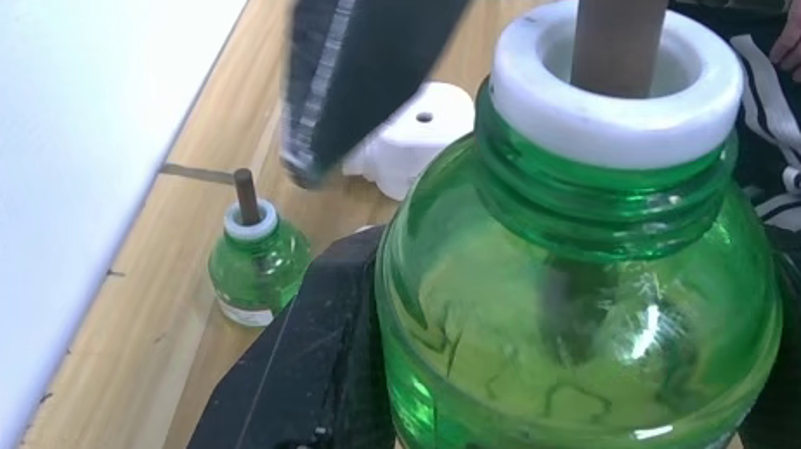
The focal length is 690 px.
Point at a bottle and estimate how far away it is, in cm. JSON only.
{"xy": [576, 285], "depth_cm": 6.1}
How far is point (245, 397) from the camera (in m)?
0.062
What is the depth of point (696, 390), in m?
0.063
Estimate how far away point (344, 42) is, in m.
0.068
